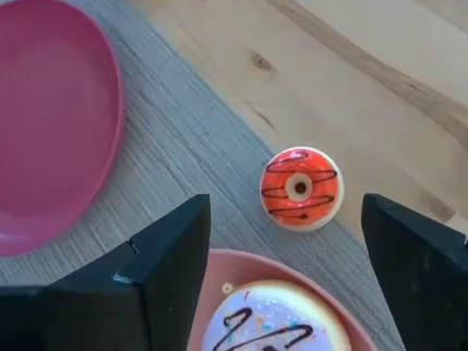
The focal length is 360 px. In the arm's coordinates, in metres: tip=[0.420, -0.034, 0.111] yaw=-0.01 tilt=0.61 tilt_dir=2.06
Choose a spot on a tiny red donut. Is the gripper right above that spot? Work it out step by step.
Tiny red donut: pixel (297, 189)
Where the gripper would land: (335, 214)
Gap right in the image ≈ -0.021 m
Gap up in the image ≈ 0.015 m
Image right, in the arm's axes = (cos(yaw), sin(yaw)) = (cos(-0.01), sin(-0.01)) = (1.000, -0.010)
Image up, in the arm's axes = (-sin(yaw), cos(yaw)) = (0.010, 1.000)
Move = gap right × image right + gap up × image up = -0.021 × (1.000, -0.010) + 0.015 × (0.010, 1.000) = (-0.021, 0.015) m
New position = tip + move = (0.420, -0.034) + (-0.021, 0.015) = (0.399, -0.019) m
Distance to move = √((-0.021)² + 0.015²) = 0.026 m
Lined up (within 0.02 m)? 0.026 ≥ 0.02, so no
